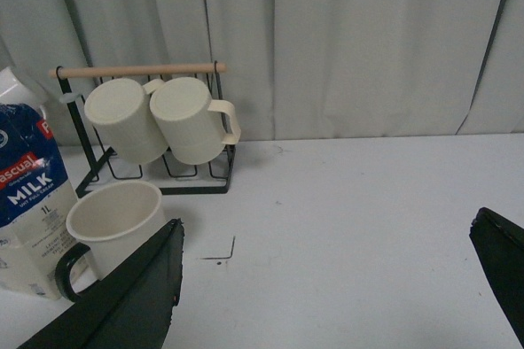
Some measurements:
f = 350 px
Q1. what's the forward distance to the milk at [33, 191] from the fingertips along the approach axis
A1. about 179 mm

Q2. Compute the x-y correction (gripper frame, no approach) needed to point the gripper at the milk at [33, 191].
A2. left: 240 mm; down: 132 mm

